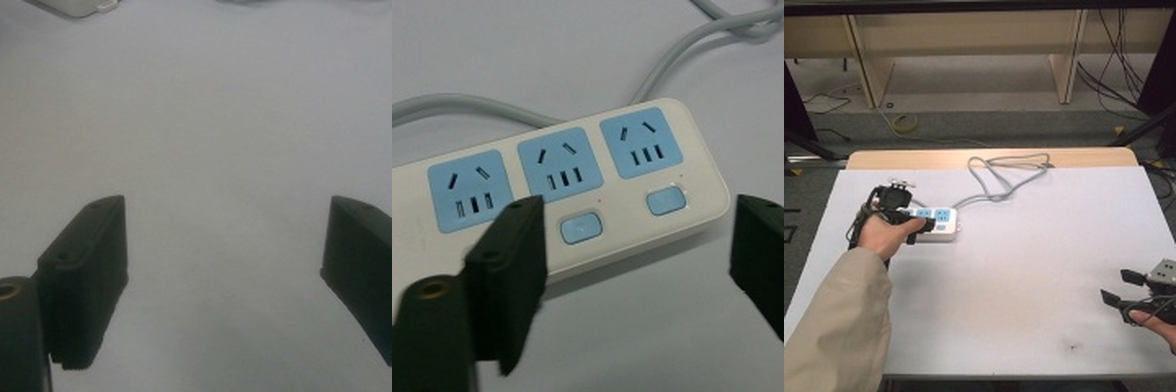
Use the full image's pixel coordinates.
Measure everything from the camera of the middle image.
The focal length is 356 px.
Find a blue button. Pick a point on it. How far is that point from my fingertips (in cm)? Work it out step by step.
Where the fingertips would meet: pixel (640, 219), depth ≈ 11.4 cm
Blue button: pixel (580, 225), depth ≈ 16.0 cm
Forward = object depth - fingertip depth = 16.0 - 11.4 = 4.6 cm
Right of the fingertips ≈ -2.3 cm
Down from the fingertips ≈ 0.6 cm
Total distance = √(forward² + right² + down²) = √(4.6² + (-2.3)² + 0.6²) = 5.2 cm
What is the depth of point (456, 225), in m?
0.155
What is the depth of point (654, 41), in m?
0.243
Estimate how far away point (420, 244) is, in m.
0.151
